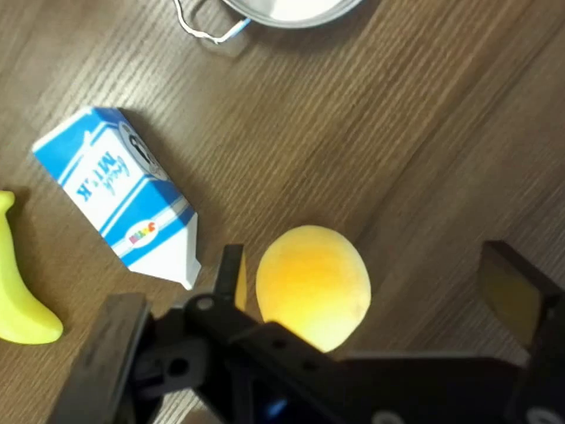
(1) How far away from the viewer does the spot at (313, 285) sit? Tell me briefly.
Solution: I'd estimate 20.5 centimetres.
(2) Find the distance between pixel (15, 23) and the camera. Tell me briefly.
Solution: Maybe 24.2 centimetres.
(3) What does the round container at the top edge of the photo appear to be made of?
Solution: Silver-coloured metal.
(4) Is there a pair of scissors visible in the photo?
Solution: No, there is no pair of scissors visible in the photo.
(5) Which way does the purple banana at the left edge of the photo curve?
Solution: The banana at the left edge is yellow rather than purple, and it curves down and to the right.
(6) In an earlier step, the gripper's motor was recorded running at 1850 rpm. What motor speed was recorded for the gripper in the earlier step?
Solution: The gripper's motor speed was recorded as 1850 rpm.
